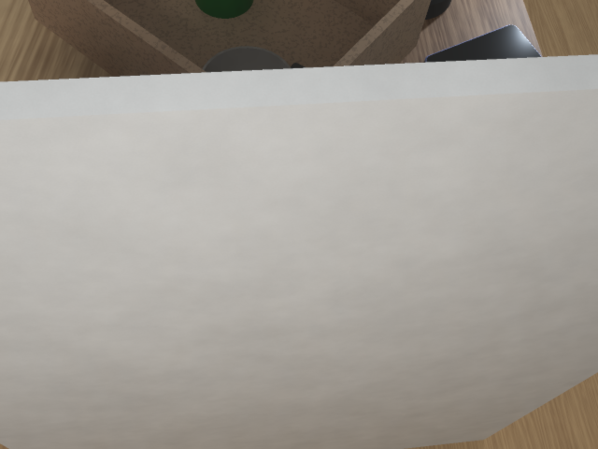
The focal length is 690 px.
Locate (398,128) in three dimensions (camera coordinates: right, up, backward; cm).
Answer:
(4.7, 4.6, -33.0)

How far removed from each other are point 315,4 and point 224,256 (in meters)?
0.603

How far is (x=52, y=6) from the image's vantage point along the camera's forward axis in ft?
2.738

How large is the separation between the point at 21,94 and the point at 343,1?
0.711 m

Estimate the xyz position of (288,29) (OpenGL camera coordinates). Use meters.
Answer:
(-0.014, 0.258, -0.919)

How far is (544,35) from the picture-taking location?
5.790 ft

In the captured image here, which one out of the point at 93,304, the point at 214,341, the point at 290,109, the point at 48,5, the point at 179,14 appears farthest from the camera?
the point at 179,14

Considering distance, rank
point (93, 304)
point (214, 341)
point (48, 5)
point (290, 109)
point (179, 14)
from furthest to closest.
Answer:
1. point (179, 14)
2. point (48, 5)
3. point (214, 341)
4. point (93, 304)
5. point (290, 109)

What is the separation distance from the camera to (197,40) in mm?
899

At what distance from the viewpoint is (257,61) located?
2.871 feet

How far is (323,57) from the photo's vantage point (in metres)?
0.902

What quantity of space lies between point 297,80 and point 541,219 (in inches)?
8.36

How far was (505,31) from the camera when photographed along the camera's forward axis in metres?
0.940

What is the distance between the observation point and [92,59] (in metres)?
0.871

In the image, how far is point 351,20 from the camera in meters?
0.935

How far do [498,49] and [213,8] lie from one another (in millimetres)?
380

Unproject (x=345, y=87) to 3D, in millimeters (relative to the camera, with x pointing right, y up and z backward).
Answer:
(21, 61, -310)

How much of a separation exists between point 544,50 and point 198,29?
1.134m

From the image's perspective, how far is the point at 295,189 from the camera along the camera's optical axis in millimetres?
371

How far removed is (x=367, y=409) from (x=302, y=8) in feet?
1.774

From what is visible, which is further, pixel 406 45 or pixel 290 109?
pixel 406 45

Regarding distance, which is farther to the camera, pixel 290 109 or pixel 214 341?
pixel 214 341

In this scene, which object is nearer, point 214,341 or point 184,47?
point 214,341
